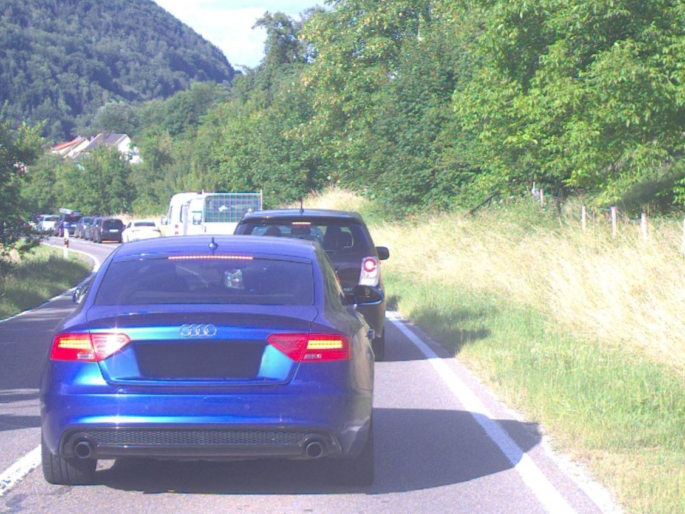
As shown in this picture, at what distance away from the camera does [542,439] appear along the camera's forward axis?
14.3 metres

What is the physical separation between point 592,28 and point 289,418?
3310cm

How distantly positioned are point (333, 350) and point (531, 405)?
6379 mm

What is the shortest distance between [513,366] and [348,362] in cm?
931

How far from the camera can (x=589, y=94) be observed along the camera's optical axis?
41.2 metres

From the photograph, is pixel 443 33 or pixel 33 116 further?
pixel 443 33

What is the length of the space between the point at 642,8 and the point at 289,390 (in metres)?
33.6

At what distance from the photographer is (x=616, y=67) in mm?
40628

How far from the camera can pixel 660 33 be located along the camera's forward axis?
41.6 metres

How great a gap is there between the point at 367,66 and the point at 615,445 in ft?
207

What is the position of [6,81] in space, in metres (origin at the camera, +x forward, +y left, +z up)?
(44.63, 7.20, 3.74)

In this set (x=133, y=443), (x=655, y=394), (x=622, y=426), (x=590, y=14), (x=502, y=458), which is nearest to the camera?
(x=133, y=443)

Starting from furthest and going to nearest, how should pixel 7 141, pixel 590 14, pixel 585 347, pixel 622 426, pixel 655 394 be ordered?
pixel 7 141 → pixel 590 14 → pixel 585 347 → pixel 655 394 → pixel 622 426

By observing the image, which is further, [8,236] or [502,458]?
[8,236]

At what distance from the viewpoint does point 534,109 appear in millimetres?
44591

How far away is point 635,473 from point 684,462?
0.68 meters

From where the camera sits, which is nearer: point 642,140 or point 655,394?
point 655,394

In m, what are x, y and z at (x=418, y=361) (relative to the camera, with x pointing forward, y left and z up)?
(22.13, -0.80, -1.10)

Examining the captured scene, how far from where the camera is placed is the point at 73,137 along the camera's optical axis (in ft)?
170

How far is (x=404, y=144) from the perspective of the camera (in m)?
71.7

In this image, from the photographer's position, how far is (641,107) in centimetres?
4204

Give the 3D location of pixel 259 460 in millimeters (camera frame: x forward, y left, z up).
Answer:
(10515, 421, -1020)

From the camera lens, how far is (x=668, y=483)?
11.6 meters
